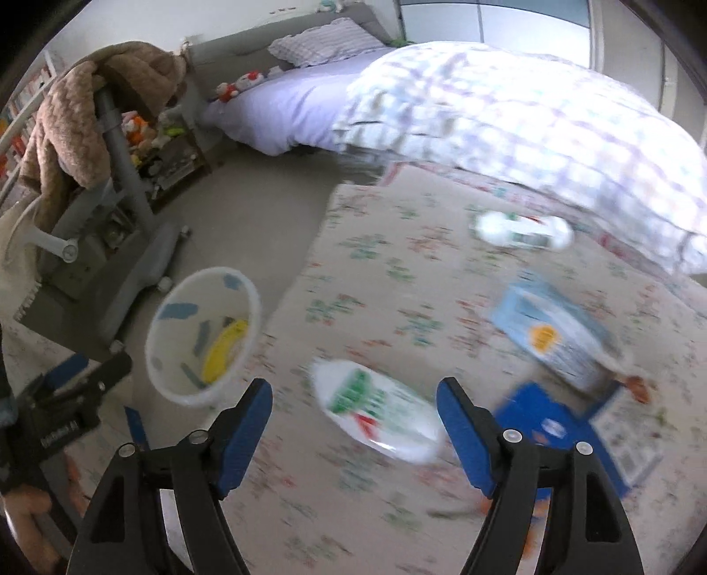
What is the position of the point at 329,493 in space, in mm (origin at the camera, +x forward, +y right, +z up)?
(173, -20, -138)

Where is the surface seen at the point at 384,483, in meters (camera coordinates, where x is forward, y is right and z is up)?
(0.171, 0.021, -0.126)

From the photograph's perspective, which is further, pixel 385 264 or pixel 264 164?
pixel 264 164

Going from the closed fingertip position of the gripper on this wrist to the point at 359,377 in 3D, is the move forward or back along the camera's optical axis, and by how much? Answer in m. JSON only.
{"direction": "forward", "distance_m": 0.064}

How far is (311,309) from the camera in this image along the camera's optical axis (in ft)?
0.86

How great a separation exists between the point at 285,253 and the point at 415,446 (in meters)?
0.71

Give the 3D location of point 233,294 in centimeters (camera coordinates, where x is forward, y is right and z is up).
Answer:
(36.7, -17.6, 2.4)

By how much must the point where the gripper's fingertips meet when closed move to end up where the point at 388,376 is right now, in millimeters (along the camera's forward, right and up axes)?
(86, 26, -16)

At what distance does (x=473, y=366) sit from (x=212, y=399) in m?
0.26

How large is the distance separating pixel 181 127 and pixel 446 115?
1.49 meters

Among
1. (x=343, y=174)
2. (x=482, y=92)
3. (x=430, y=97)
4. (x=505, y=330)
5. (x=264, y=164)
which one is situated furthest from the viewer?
(x=264, y=164)

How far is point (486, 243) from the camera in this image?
0.26 meters

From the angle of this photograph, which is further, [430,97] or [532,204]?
[430,97]

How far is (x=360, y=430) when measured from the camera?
176 millimetres

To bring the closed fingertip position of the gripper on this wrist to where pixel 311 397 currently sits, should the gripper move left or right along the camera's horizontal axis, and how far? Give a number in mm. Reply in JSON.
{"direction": "left", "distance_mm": 37}

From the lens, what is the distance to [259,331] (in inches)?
10.98

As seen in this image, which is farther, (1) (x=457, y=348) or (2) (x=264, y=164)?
(2) (x=264, y=164)

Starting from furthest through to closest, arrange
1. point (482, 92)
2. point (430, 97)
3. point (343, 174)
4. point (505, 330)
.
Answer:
point (343, 174)
point (430, 97)
point (482, 92)
point (505, 330)

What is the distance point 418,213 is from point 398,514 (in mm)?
302

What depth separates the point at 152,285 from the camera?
2.508 ft

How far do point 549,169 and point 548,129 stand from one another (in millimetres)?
57

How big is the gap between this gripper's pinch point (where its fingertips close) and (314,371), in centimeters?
8.2

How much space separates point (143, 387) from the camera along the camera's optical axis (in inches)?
24.44

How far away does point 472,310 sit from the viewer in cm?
23.0

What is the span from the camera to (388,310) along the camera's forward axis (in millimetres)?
246

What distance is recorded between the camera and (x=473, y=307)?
9.11 inches

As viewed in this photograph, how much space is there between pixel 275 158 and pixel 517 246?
50.60 inches
